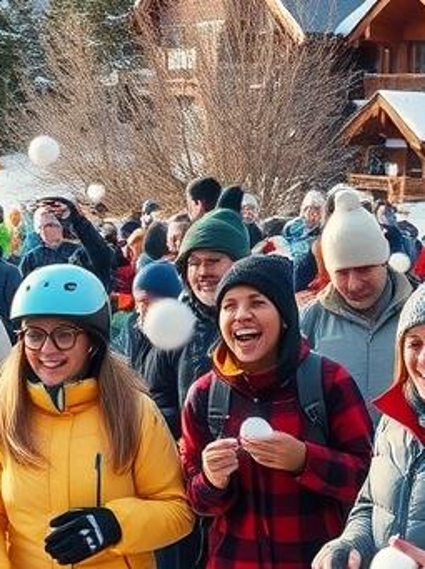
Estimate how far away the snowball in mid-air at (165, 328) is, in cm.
492.2
